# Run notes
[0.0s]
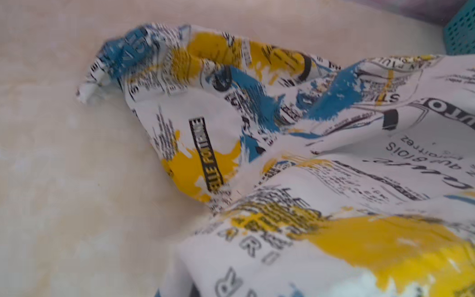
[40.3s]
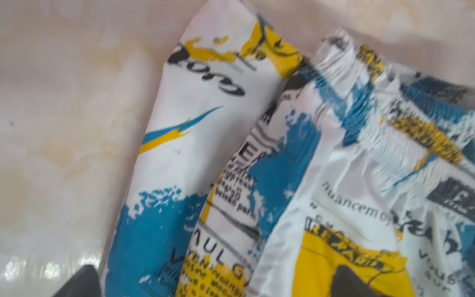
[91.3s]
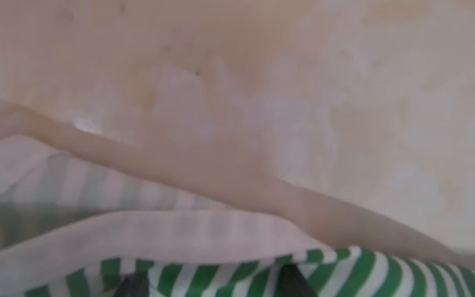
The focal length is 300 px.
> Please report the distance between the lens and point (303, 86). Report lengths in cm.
About 7.8 centimeters from the camera.
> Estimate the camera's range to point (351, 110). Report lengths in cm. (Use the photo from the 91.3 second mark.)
About 8.3 centimeters from the camera.
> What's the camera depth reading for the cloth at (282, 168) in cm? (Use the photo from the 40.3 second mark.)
That's 14.7 centimeters.
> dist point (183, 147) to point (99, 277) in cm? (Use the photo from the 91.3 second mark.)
My estimate is 4.0 centimeters.
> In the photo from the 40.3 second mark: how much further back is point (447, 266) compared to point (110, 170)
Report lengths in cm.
Estimated 3.9 centimeters.
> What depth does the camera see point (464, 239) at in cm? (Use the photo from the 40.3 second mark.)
21.1 centimeters.
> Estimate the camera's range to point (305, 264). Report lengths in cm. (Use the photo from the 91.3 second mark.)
The camera is 9.6 centimeters from point (305, 264).
